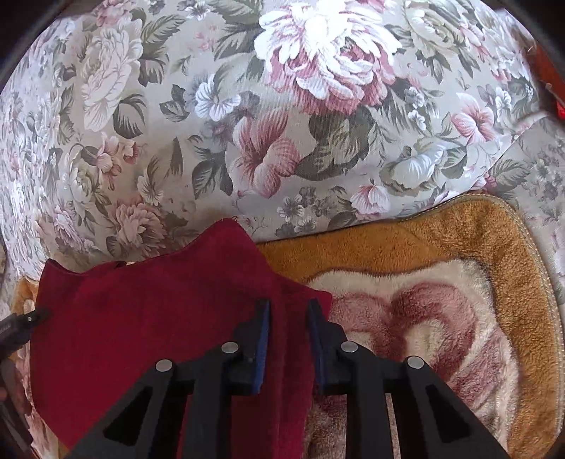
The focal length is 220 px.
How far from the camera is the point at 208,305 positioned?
0.439 ft

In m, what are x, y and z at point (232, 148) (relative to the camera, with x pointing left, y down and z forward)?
(0.041, -0.080, 0.154)

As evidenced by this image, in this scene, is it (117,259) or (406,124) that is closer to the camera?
(406,124)

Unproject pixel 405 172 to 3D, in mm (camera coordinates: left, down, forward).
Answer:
(-103, -67, 157)

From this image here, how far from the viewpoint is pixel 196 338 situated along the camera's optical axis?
121mm

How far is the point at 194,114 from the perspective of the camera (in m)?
0.139

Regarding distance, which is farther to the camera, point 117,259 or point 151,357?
point 117,259

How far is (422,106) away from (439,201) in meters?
0.093

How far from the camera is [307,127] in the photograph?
5.68 inches

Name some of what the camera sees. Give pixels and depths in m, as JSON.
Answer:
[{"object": "blanket", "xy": [441, 318], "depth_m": 0.118}]

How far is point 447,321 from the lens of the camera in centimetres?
11.6

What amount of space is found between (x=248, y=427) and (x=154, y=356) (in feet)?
0.270

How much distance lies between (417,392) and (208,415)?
0.203 ft

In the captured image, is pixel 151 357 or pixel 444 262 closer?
pixel 151 357

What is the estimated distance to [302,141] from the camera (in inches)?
5.90

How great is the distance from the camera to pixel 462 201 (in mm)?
156

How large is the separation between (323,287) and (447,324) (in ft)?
0.328

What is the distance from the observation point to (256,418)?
0.083 meters
